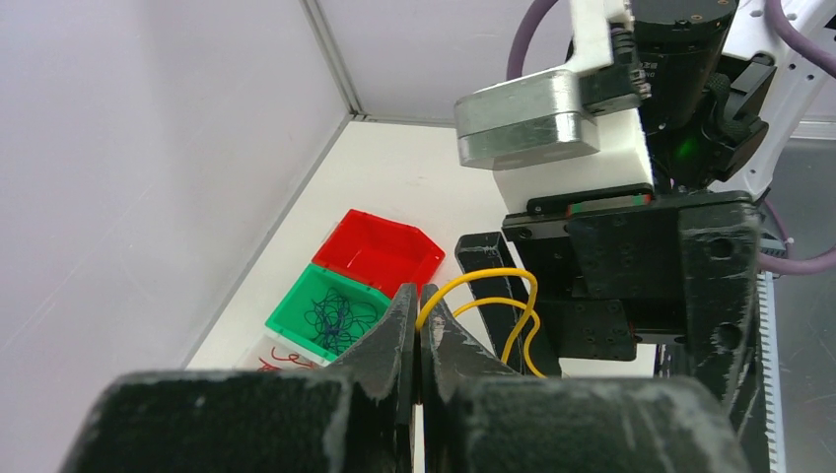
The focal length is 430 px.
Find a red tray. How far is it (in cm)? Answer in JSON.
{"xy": [379, 250], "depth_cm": 77.3}
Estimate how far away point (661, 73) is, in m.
0.182
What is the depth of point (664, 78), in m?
0.183
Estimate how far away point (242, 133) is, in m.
0.793
